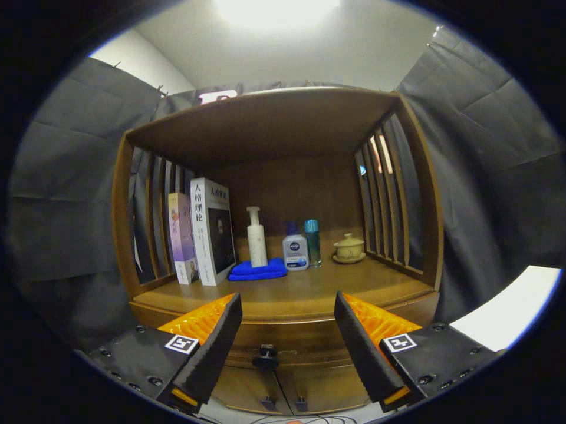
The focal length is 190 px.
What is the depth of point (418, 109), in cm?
88.4
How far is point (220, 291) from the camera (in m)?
0.340
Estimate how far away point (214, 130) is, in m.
0.348
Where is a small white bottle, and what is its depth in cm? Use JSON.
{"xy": [295, 242], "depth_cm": 46.3}
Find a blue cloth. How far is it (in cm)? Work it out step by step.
Pixel: (246, 272)
Edges: (230, 272), (285, 266)
Span in the image = sqrt((285 - 230)^2 + (272 - 266)^2) = 55 px
Physical span ≈ 12.7 cm
Distance = focal length * physical span / span in the image = 190 * 12.7 / 55 = 43.9 cm
